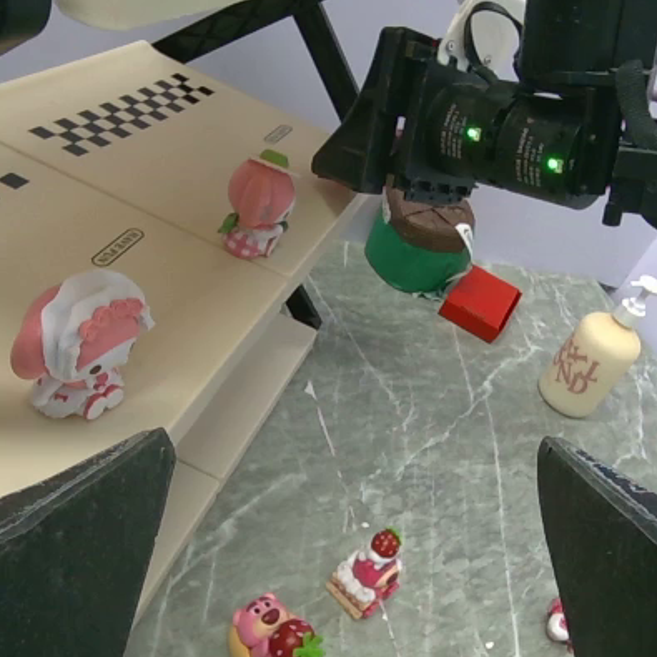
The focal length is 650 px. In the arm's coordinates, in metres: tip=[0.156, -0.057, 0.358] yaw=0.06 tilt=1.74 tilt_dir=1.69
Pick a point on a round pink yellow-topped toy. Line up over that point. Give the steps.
Round pink yellow-topped toy: at (273, 647)
Where the gripper would land: below the picture
Offset right in the picture ≈ 0.053 m
Offset up in the picture ≈ 0.104 m
Picture right, in the arm's axes = (cos(yaw), sin(yaw)) = (cos(0.06), sin(0.06)) = (0.998, 0.060)
Picture up, in the arm's axes = (-sin(yaw), cos(yaw)) = (-0.060, 0.998)
Move = offset right × picture right + offset up × picture up = 0.053 × (0.998, 0.060) + 0.104 × (-0.060, 0.998) = (0.047, 0.107) m
New position = tip + move = (0.156, -0.057) + (0.047, 0.107) = (0.203, 0.050) m
Distance to move = √(0.047² + 0.107²) = 0.117 m
Lined up before moving (within 0.02 m)? 0.117 ≥ 0.02, so no
